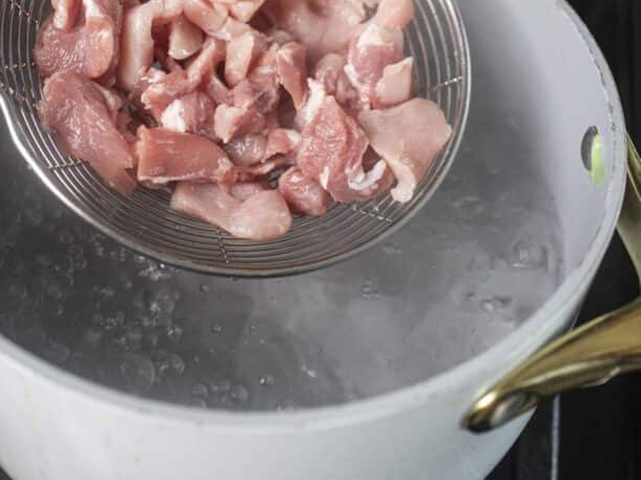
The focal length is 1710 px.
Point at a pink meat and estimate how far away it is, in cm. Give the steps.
Pixel: (235, 208)
Edge pixels: (172, 195), (291, 220)
Size in the image = √((291 − 172)² + (220 − 195)²) = 122 px
True size ≈ 3.9 cm
Distance from the camera = focal length × true size / size in the image = 1710 × 3.9 / 122 = 54.7 cm
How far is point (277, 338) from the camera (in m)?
0.534
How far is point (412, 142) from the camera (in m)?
0.550
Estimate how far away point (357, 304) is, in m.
0.542
